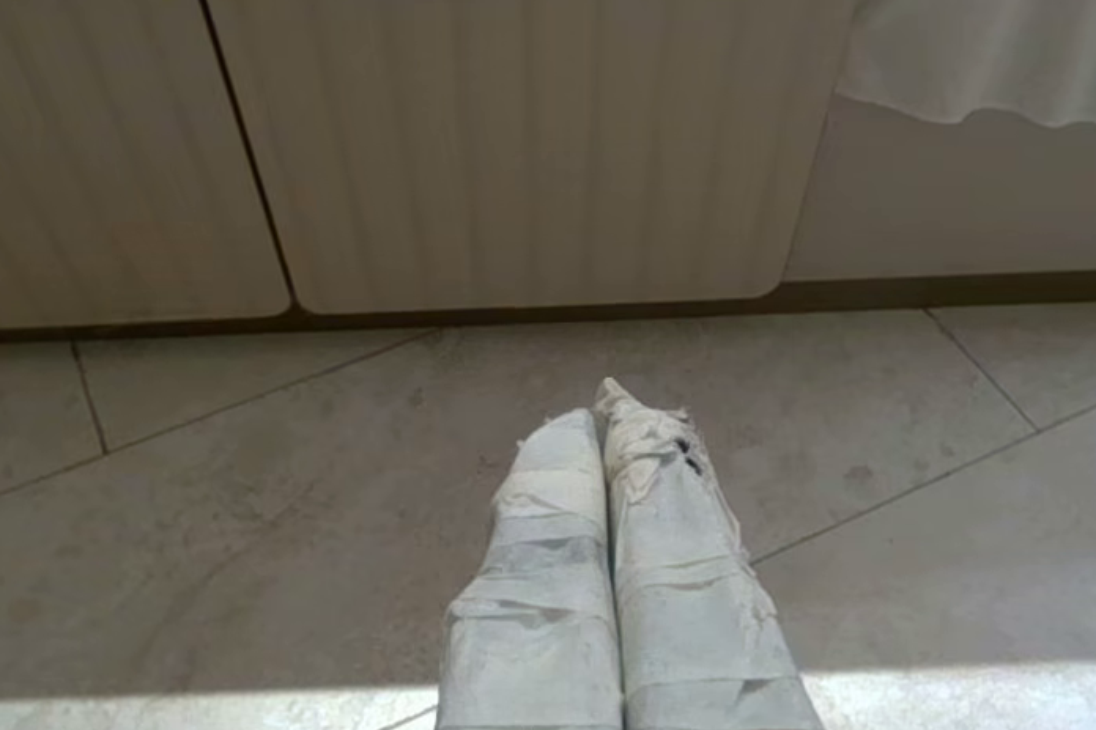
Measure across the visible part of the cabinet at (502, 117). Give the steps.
Actual size ~ 41.7 cm
Opposite edges: (244, 117), (827, 117)
Size in pixels = 827 - 244 = 583 px
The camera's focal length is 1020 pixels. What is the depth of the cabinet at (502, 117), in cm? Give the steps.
Depth = focal length * actual size / size in pixels = 1020 * 41.7 / 583 = 73.0 cm
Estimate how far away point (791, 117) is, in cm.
73.0
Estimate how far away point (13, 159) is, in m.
0.74
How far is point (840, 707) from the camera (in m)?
0.74
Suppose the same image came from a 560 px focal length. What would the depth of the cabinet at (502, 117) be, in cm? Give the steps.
Depth = focal length * actual size / size in pixels = 560 * 41.7 / 583 = 40.1 cm
